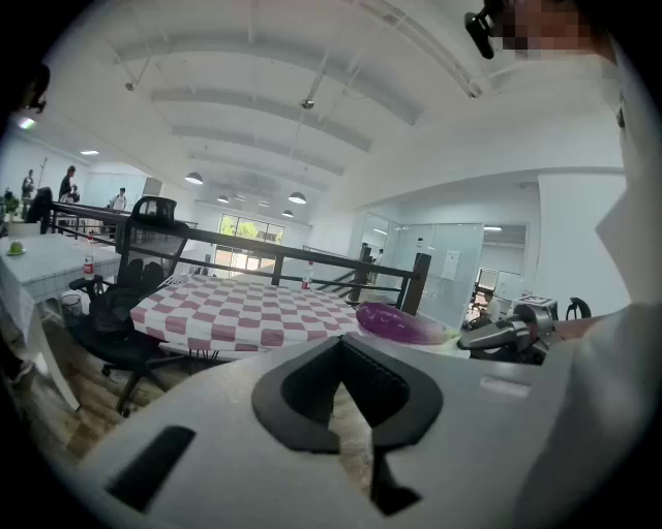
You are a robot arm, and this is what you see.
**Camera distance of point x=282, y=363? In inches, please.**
2.8 in

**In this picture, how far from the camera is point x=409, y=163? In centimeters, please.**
227.9 cm

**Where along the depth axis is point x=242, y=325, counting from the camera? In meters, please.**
0.528 m

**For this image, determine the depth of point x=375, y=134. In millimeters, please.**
2943 mm

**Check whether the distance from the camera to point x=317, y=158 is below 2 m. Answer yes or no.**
no

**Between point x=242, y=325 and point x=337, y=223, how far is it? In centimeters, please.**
467.3 cm

